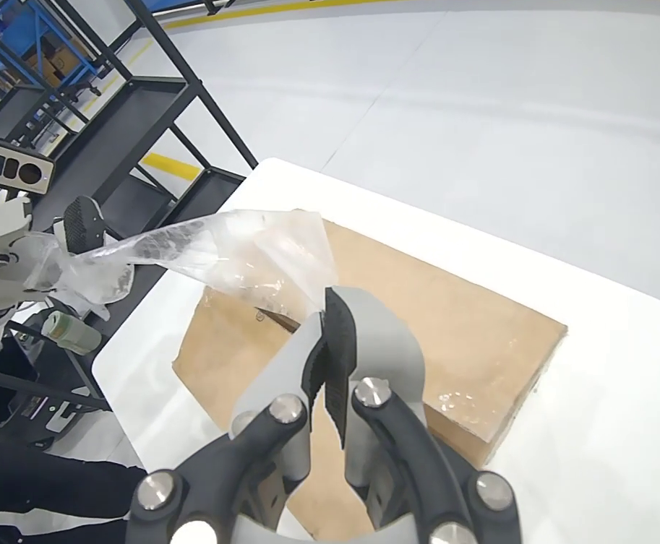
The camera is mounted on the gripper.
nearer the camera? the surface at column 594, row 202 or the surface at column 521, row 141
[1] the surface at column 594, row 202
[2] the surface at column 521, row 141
1
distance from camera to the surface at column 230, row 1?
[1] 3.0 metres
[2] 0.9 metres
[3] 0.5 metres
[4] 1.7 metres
1
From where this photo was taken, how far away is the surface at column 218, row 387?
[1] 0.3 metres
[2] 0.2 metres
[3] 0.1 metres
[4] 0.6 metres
1
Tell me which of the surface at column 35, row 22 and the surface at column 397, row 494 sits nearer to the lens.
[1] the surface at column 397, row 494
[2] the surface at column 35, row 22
1
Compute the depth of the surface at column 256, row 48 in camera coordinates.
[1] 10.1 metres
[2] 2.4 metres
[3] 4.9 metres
2
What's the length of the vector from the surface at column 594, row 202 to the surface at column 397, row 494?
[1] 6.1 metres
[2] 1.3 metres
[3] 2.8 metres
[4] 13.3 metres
2
